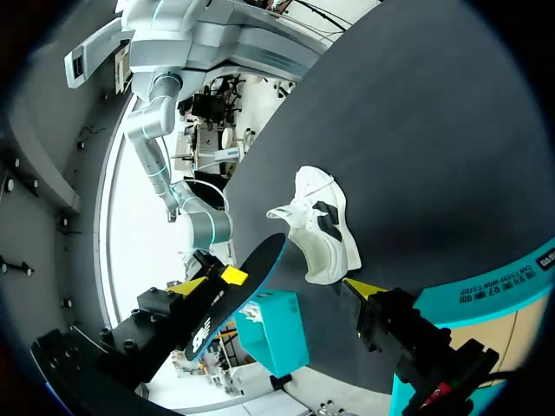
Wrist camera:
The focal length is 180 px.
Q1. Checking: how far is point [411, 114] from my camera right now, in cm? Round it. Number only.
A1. 24

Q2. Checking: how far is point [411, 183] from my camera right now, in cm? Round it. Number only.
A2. 26

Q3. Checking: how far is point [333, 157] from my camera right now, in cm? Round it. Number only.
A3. 42

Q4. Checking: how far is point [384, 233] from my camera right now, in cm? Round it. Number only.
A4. 31

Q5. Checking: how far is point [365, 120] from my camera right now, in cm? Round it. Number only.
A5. 33

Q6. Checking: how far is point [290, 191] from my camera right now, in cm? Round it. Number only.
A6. 58

